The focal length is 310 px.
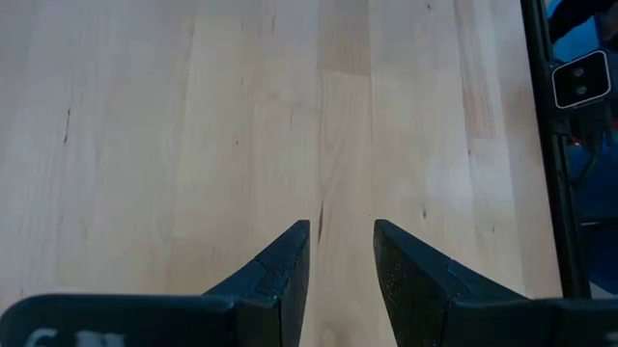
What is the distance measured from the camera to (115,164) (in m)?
0.189

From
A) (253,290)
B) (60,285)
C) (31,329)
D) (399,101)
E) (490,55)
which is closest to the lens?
(31,329)

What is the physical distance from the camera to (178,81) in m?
0.211

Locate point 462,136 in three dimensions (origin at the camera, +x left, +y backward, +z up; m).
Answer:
(-0.133, -0.276, 0.036)

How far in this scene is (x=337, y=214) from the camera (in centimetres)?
22.6

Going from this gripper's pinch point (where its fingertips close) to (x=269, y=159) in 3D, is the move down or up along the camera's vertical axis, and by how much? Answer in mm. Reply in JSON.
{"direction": "up", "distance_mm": 31}

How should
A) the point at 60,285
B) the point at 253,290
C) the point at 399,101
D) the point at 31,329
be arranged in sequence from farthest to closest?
the point at 399,101 → the point at 60,285 → the point at 253,290 → the point at 31,329

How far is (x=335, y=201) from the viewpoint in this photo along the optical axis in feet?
0.746

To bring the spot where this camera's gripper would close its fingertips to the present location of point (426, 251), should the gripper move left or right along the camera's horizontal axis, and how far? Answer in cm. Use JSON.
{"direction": "right", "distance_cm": 1.9}

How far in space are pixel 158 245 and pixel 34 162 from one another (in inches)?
3.29

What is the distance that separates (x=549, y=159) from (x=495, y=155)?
0.070 metres

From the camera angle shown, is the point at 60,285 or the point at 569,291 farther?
the point at 569,291

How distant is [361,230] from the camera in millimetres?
229

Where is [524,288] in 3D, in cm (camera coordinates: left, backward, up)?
(-18.2, -26.4, -9.6)

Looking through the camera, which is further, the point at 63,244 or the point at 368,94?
the point at 368,94

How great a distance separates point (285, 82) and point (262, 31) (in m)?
0.044

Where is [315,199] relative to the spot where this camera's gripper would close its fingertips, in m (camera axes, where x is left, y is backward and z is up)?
(0.008, -0.114, 0.003)

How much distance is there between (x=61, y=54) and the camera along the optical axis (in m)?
0.192

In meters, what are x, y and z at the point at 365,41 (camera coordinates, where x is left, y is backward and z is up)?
(-0.046, -0.265, 0.115)

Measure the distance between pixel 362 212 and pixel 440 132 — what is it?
0.105 metres

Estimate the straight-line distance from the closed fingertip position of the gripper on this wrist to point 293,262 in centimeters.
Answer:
4.0

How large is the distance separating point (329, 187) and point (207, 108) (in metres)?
0.102

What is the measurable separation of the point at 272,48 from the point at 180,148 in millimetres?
103

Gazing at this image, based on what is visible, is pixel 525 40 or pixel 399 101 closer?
pixel 399 101

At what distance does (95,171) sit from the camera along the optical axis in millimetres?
185

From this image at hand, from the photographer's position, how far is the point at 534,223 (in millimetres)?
282

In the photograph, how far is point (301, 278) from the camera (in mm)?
83
